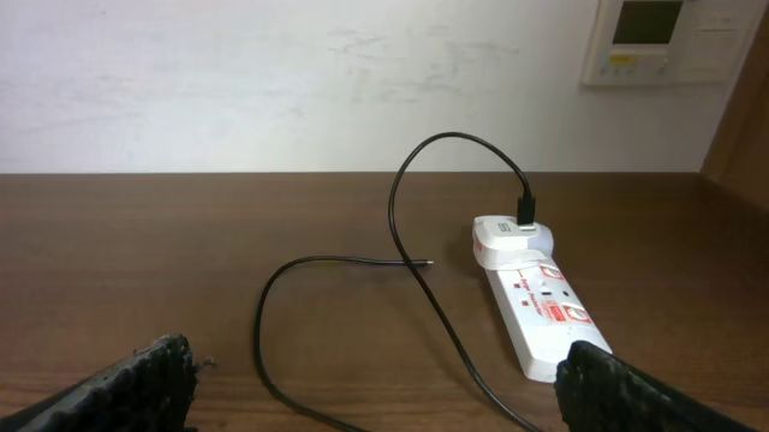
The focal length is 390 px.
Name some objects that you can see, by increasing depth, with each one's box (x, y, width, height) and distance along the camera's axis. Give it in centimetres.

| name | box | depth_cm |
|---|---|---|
| white power strip | [473, 216, 139, 167] | 31.6 |
| black USB cable | [252, 132, 289, 300] | 36.8 |
| white wall thermostat | [583, 0, 115, 85] | 53.7 |

